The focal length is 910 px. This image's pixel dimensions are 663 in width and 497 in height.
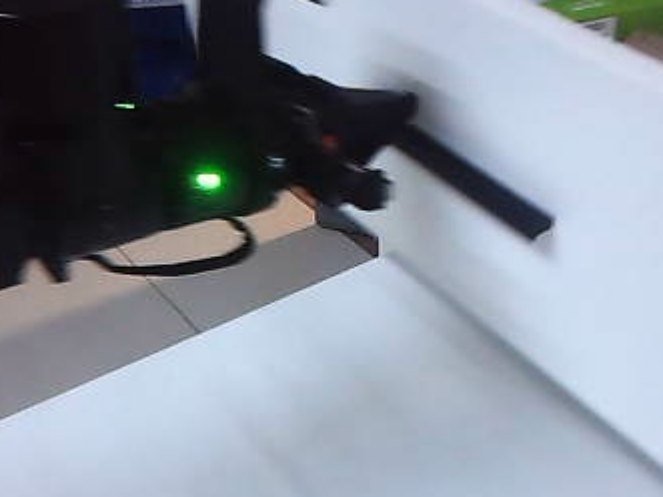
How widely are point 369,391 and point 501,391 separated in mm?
93

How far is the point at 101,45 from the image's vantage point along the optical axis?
34.1cm

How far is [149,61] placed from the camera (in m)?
2.641

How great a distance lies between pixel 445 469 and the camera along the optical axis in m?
0.581

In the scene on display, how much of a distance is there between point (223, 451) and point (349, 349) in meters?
0.123

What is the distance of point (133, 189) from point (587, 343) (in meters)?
0.245

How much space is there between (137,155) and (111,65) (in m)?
0.045

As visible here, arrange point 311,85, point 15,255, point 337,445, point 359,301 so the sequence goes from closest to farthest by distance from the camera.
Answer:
point 15,255 < point 311,85 < point 337,445 < point 359,301

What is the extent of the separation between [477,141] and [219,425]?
0.275 metres

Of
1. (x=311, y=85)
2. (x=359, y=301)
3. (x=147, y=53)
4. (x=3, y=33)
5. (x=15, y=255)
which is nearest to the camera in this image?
(x=3, y=33)

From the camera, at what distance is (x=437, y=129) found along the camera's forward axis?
488 mm

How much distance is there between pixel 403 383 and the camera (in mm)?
641

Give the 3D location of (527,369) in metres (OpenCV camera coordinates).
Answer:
(0.142, 0.088, 0.648)

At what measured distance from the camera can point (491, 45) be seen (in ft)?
1.383

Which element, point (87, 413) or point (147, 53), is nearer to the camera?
point (87, 413)

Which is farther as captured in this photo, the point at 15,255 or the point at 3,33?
the point at 15,255

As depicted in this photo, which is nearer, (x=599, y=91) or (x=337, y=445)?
(x=599, y=91)

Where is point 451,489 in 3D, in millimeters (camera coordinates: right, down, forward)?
(76, 152, 568)

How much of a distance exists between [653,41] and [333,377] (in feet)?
1.029

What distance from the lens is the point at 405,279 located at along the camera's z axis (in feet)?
2.401

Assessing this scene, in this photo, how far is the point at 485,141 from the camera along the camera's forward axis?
1.507 feet

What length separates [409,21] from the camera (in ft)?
1.529

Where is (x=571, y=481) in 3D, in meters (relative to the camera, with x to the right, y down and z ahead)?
(0.153, 0.149, 0.570)
